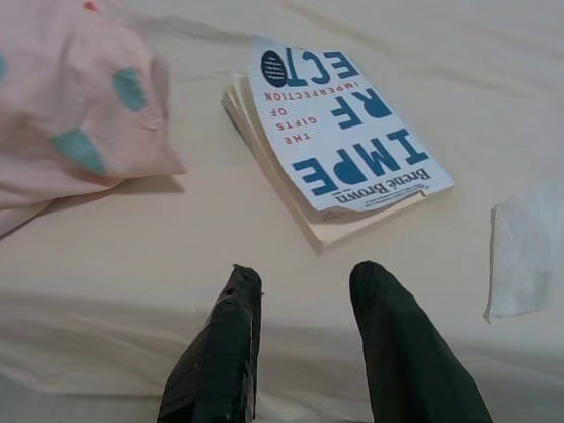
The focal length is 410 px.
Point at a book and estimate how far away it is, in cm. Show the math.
Location: (340, 159)
Edge pixels: (268, 39), (384, 216)
Size in the image = sqrt((384 - 268)^2 + (216 - 39)^2) = 212 px
Actual size: about 19.5 cm
Distance from the camera = focal length * actual size / size in the image = 410 * 19.5 / 212 = 37.7 cm
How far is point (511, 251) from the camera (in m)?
0.342
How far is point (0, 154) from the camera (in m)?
0.304
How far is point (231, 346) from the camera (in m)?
0.071
